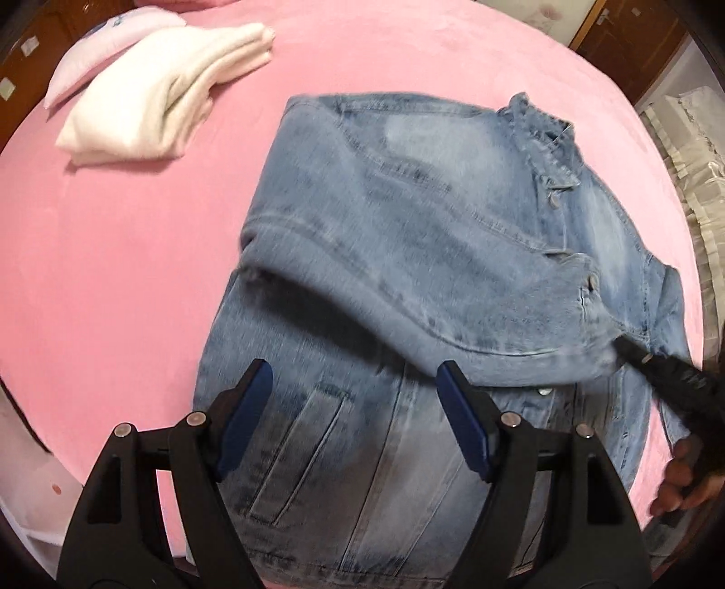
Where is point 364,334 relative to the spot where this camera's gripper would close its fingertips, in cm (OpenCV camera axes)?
(0.3, 0.0, 8.2)

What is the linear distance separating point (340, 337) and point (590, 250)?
0.996ft

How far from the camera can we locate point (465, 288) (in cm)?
21.3

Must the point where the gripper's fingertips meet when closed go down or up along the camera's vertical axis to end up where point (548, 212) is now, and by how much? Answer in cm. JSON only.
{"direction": "up", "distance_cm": 12.4}

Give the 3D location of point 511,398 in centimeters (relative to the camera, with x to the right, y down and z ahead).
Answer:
(13.0, 9.3, 20.0)

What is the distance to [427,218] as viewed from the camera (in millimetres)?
225

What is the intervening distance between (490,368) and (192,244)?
0.28 metres

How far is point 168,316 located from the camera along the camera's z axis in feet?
0.67

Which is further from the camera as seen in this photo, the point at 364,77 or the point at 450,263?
the point at 364,77

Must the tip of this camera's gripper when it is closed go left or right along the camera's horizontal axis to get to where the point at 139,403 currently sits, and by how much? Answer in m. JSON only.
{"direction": "left", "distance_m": 0.201}

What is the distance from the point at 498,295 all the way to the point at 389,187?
0.430 ft

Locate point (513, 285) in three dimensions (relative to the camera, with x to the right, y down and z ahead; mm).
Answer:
(134, -4, 218)

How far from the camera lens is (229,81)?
303mm

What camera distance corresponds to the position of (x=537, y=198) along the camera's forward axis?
0.26 metres

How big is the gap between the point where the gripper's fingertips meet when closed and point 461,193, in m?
0.20

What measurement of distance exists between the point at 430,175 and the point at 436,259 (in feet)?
0.29

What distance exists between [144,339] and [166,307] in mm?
39

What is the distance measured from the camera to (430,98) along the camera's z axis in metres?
0.29

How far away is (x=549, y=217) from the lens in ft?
0.84

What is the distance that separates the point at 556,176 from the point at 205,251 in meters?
0.42

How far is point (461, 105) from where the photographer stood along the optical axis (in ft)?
0.98

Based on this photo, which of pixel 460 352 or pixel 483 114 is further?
pixel 483 114

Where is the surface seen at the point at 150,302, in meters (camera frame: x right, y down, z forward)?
(-0.196, 0.012, 0.207)

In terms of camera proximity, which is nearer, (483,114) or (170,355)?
(170,355)

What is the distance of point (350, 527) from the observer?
16.5 centimetres
